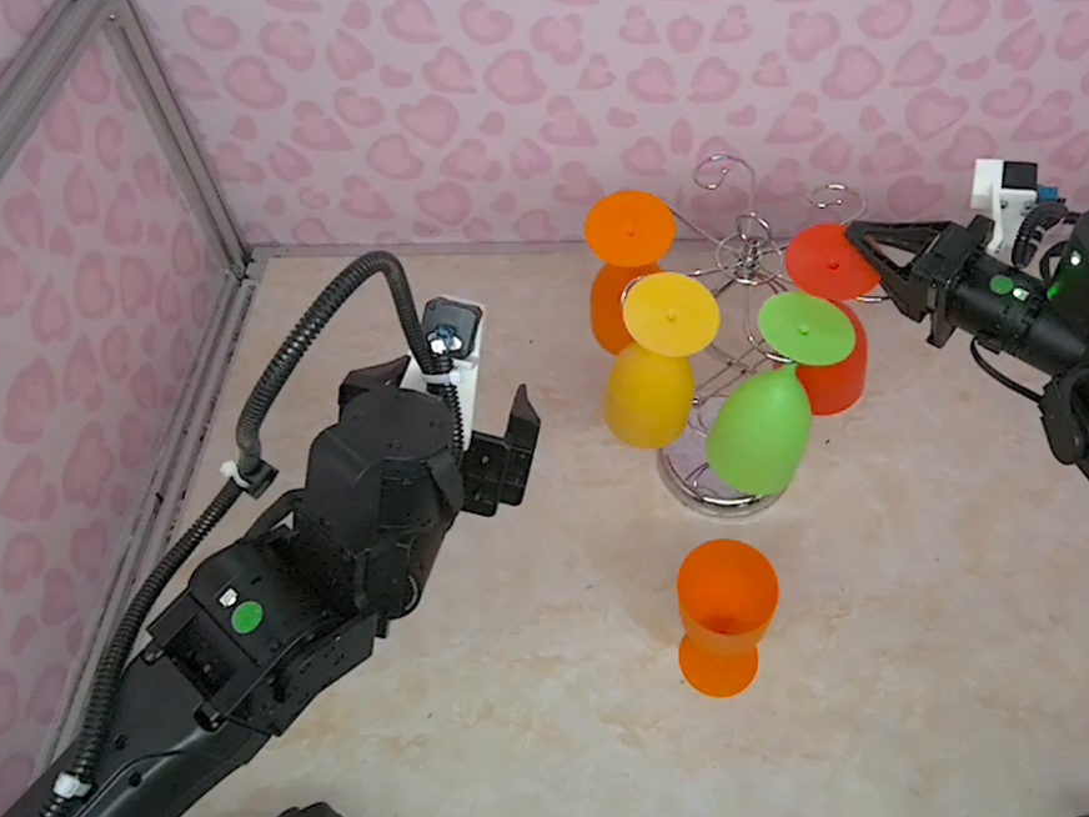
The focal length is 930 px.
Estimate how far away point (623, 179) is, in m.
1.177
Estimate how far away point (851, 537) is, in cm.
96.7
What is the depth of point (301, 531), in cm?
48.5
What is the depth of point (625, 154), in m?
1.153
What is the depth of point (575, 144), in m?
1.139
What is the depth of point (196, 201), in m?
1.174
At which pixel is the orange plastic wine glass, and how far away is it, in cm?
(728, 600), 75.7 cm
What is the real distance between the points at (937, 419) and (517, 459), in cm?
61.5
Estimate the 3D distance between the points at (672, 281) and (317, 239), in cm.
70.2
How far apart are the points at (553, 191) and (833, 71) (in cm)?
37.4
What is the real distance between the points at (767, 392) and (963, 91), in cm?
55.6
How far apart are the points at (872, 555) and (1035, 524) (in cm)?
18.0
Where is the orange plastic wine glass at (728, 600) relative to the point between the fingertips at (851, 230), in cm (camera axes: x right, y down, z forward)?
-9.4, 29.7, 2.2
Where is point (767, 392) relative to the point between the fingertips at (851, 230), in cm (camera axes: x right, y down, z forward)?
-6.5, 12.8, 0.9
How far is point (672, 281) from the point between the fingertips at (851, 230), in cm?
14.7
